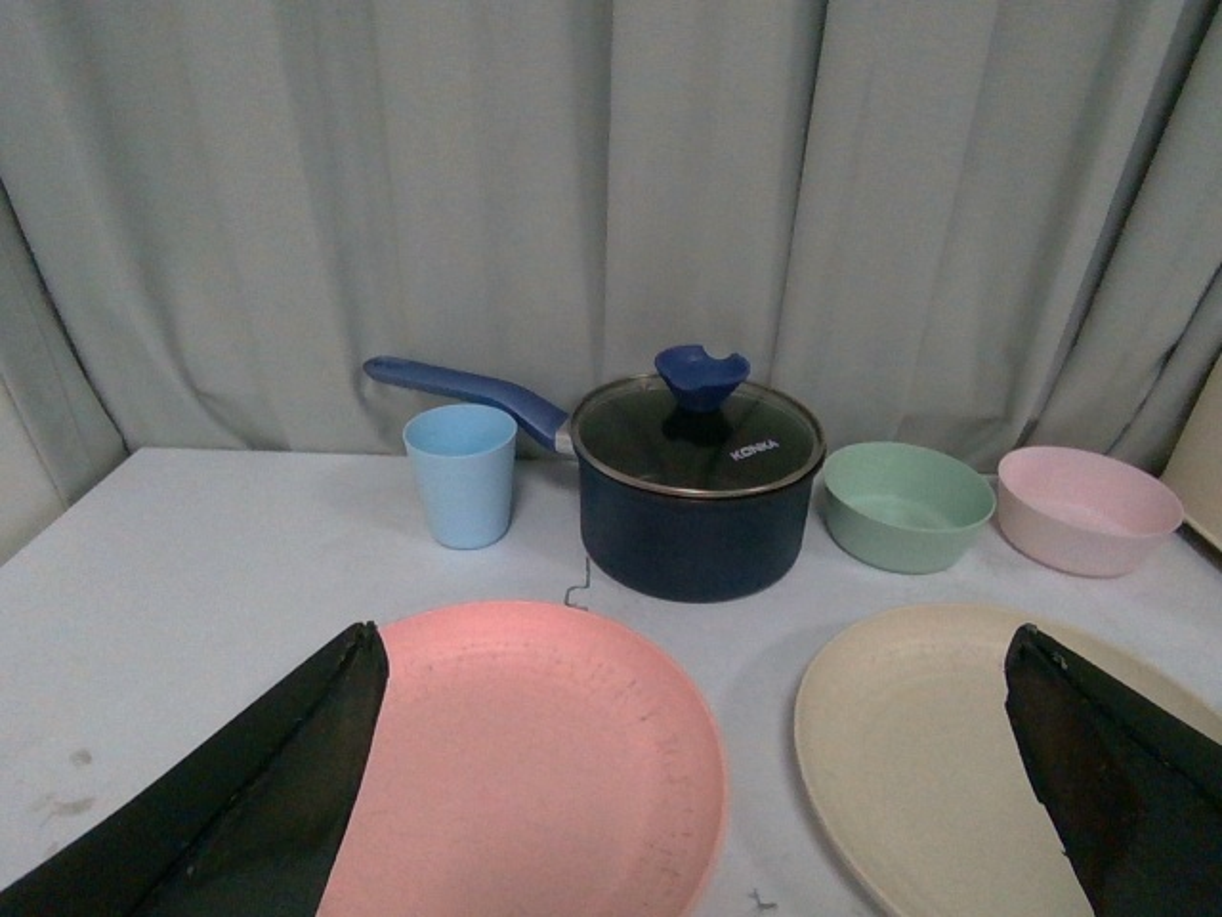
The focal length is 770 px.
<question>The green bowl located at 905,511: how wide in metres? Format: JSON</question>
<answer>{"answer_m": 0.115}</answer>
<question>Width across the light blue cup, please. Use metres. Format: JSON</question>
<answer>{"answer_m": 0.065}</answer>
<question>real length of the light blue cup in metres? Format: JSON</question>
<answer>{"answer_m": 0.101}</answer>
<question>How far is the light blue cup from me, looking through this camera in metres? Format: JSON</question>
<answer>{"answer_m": 0.508}</answer>
